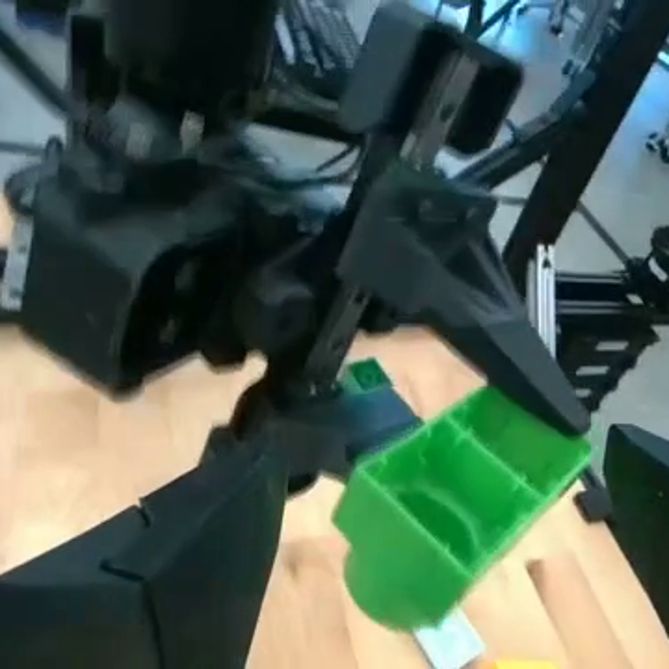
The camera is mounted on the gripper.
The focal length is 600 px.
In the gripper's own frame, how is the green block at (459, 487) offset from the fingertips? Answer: 0.7cm to the right, then 2.5cm down, then 2.3cm forward
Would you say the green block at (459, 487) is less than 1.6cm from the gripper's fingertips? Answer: no
